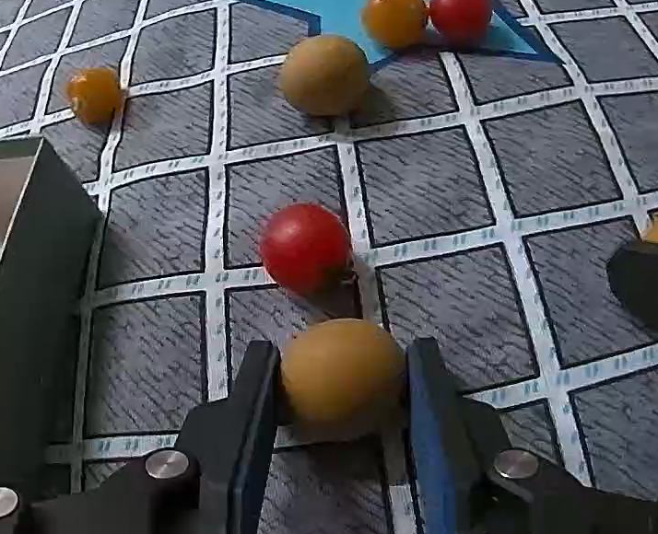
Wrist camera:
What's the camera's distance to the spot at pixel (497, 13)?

I'd estimate 7.5 inches.

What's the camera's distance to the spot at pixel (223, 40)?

I'd estimate 7.9 inches.

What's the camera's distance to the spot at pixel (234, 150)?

I'd estimate 6.8 inches.

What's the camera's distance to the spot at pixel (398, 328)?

I'd estimate 5.4 inches.

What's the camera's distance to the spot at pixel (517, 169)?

I'd estimate 6.0 inches.

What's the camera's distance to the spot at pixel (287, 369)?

I'd estimate 4.4 inches.

